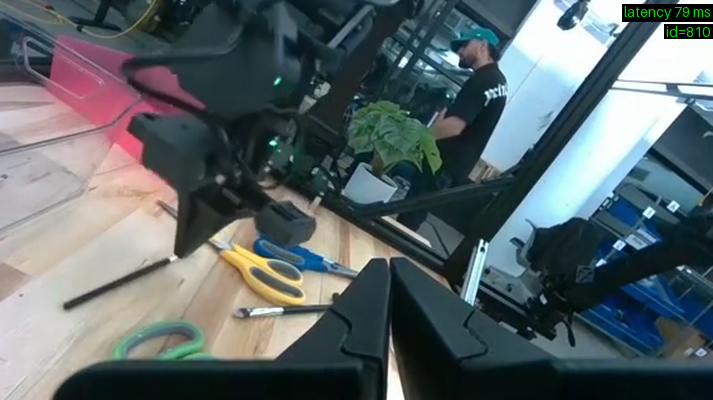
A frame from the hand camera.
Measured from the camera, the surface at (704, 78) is 3.05 m away.
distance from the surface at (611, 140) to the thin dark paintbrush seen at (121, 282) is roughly 4.02 m
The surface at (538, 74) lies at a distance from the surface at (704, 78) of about 1.20 m.
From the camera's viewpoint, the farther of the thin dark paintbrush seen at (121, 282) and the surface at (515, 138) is the surface at (515, 138).
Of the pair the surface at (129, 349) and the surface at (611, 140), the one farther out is the surface at (611, 140).
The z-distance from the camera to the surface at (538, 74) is 3.72 m.
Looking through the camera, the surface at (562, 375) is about 0.03 m away.
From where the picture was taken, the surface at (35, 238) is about 0.32 m away.
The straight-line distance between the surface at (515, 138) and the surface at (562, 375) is 4.14 m.
